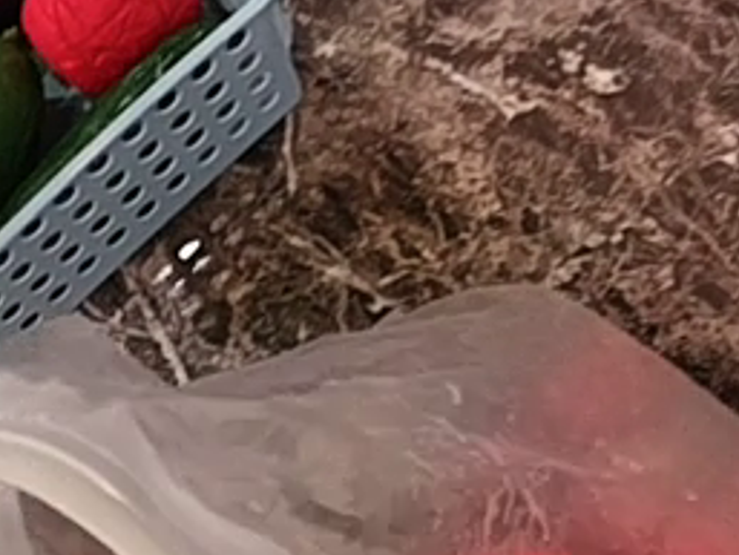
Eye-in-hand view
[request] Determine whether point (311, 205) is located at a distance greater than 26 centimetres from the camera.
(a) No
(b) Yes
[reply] b
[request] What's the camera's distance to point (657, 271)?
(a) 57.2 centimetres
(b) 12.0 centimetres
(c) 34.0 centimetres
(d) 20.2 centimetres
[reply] c
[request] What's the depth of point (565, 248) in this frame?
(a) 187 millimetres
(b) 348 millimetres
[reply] b
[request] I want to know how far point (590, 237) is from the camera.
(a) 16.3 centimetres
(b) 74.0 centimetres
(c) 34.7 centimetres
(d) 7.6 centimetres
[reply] c
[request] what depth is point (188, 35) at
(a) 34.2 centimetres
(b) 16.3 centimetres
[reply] a
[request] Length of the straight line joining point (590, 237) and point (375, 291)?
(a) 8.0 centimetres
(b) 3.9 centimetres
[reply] a
